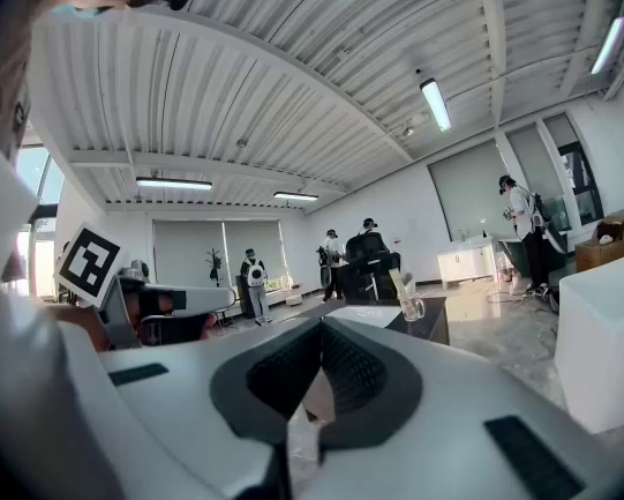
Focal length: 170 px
### Tell which is farther away: the point at (399, 286) or the spot at pixel (174, 151).
spot at pixel (174, 151)

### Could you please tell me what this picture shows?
It shows a wide-angle view from behind a gripper's jaws of a bright room where several people in caps are standing or moving about.

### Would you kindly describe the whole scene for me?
A large gripper fills the foreground, with a black and white square marker off to the left. Beyond it is a spacious room with a ribbed ceiling, strip lights and covered windows. Several people wearing caps are spread around the room, near a black office chair and a low white cabinet.

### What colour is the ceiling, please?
White or pale grey.

### Depth of the spot at pixel (415, 333) from the viewer? Give it in metres.
0.52

### Tell me if the spot at pixel (235, 164) is farther away than the point at (411, 307). (yes/no)
Yes

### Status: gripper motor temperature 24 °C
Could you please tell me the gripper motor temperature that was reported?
The reported gripper motor temperature is 24 °C.

